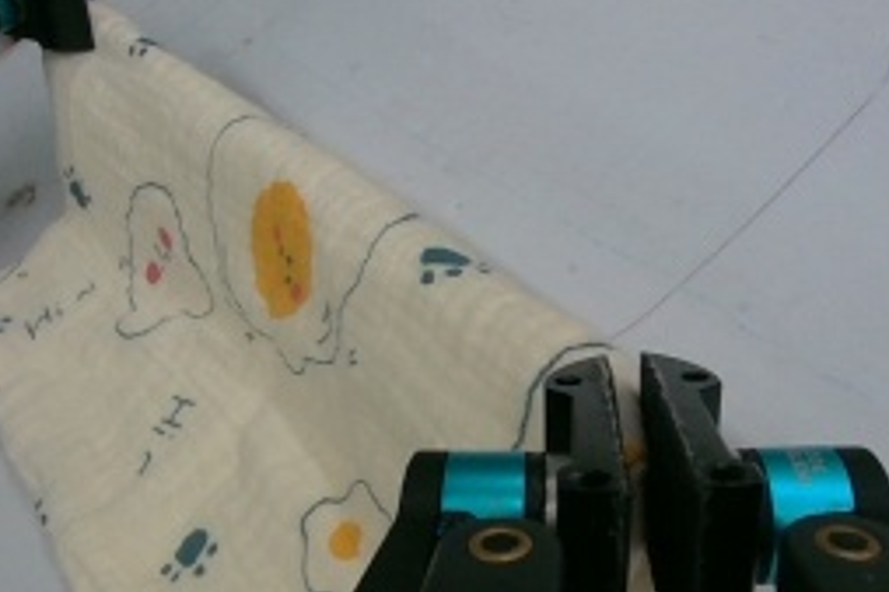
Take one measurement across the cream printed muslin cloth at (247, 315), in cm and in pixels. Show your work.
Real size ≈ 13.5 cm
Edge pixels: (68, 575), (349, 169)
Size in the image = √((349 - 68)² + (575 - 169)²) = 494 px
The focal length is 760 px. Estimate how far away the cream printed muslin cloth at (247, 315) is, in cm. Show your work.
Distance from the camera = focal length × real size / size in the image = 760 × 13.5 / 494 = 20.8 cm
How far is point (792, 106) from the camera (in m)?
0.214
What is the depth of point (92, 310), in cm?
27.2
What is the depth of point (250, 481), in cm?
20.1
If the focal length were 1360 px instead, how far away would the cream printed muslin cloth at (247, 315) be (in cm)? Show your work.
Distance from the camera = focal length × real size / size in the image = 1360 × 13.5 / 494 = 37.2 cm
